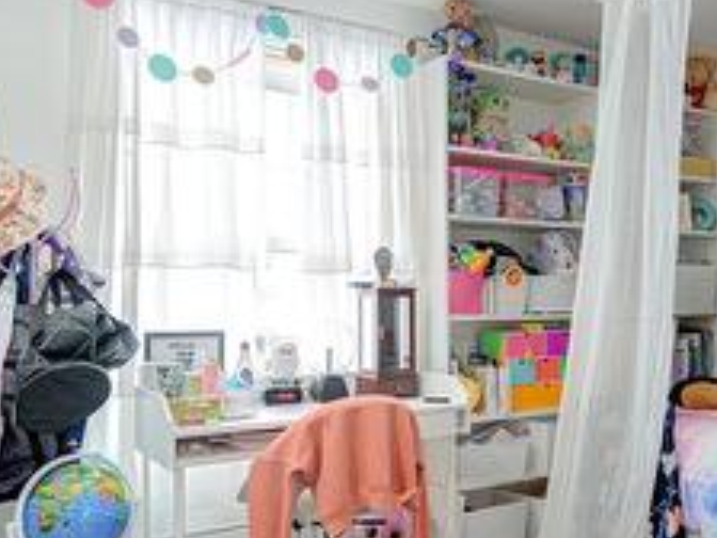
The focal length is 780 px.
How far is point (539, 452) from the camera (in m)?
3.668
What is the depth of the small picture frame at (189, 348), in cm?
292.4
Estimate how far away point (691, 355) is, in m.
4.221
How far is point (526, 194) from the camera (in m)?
3.790
